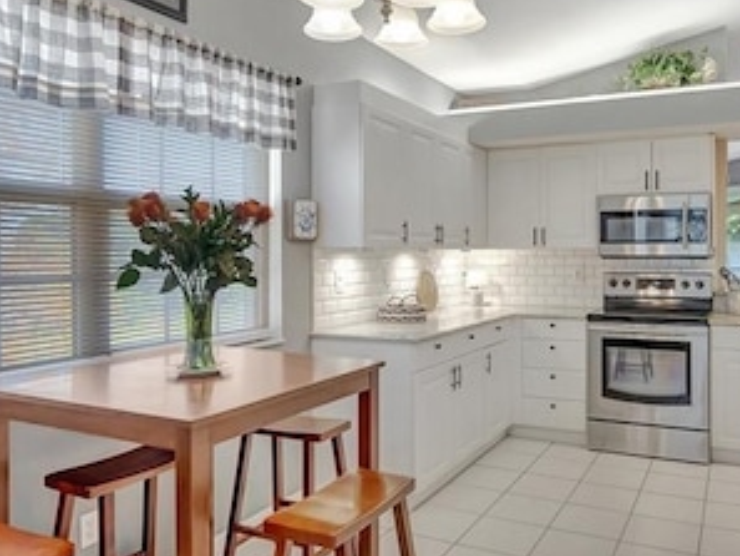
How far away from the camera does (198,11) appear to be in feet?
9.76

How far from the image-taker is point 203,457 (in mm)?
1778

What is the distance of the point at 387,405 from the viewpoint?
3.49 meters

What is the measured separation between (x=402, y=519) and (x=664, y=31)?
3781mm

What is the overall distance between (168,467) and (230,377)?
41 centimetres

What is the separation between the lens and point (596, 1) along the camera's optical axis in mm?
3675

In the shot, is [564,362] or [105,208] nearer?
[105,208]

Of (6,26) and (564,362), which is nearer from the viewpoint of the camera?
(6,26)

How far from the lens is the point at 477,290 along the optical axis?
17.1ft

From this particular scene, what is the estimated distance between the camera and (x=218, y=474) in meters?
3.13

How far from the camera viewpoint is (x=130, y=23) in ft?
8.57

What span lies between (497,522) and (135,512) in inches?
65.1

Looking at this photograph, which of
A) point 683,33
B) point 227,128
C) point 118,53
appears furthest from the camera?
point 683,33

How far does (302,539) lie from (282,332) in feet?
5.69

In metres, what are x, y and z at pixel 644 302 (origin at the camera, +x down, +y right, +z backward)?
(0.18, 2.02, -4.54)

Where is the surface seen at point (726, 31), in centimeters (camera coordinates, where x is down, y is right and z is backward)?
(-175, 254, -426)

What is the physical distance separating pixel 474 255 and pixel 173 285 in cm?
349

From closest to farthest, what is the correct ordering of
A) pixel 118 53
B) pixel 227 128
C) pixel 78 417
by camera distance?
1. pixel 78 417
2. pixel 118 53
3. pixel 227 128

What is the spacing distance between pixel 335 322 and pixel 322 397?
65.3 inches

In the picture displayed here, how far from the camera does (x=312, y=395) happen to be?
85.0 inches

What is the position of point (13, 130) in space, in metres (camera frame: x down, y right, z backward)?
(-0.51, -1.20, -2.43)

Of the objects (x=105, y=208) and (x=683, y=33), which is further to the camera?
(x=683, y=33)

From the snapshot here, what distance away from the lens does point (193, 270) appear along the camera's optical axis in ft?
7.48
